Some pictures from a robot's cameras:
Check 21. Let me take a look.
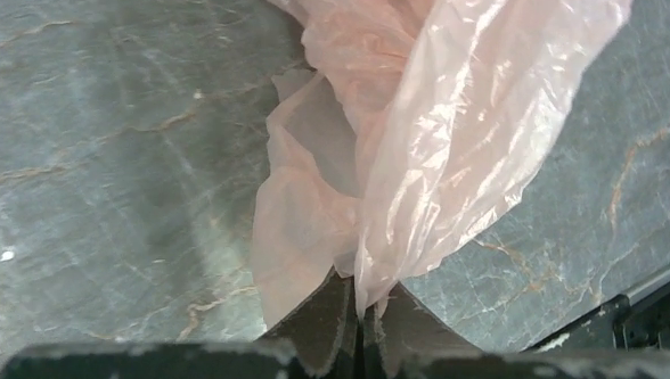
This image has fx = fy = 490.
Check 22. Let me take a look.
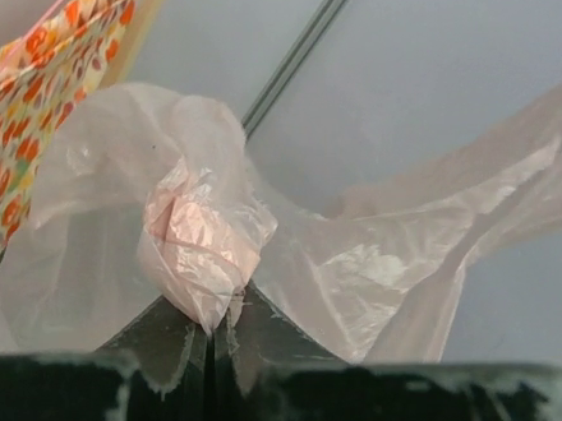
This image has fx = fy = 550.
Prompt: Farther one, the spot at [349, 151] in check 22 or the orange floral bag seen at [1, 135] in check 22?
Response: The spot at [349, 151] in check 22

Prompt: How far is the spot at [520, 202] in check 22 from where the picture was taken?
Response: ~234 millimeters

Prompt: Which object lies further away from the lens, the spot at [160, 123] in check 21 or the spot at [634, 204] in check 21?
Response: The spot at [634, 204] in check 21

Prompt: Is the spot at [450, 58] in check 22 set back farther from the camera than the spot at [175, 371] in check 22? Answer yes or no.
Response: Yes

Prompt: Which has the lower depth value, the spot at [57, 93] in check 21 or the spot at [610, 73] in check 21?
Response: The spot at [57, 93] in check 21

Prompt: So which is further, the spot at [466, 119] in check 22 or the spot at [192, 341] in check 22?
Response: The spot at [466, 119] in check 22

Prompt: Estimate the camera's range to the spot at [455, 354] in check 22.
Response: ~936 millimeters

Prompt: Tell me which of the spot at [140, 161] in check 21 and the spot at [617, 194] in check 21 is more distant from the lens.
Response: The spot at [617, 194] in check 21

